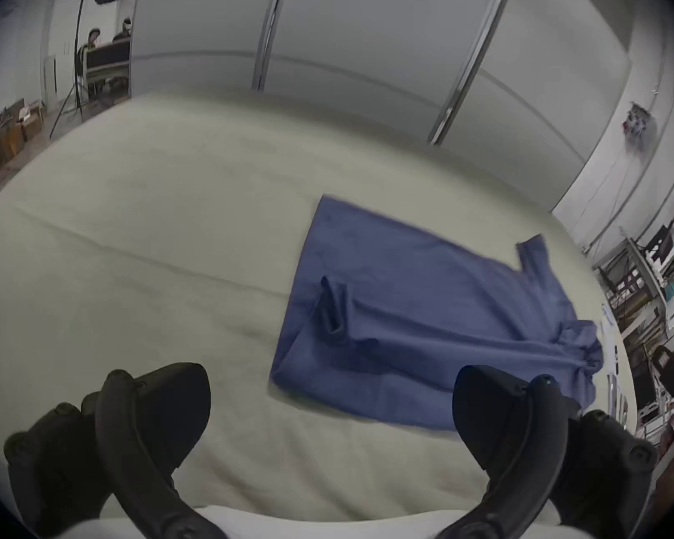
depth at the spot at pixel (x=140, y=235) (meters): 0.206
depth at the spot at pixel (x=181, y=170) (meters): 0.287
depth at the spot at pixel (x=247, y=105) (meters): 0.535
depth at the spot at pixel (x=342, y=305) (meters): 0.228
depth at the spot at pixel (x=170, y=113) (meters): 0.403
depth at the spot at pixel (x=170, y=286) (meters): 0.189
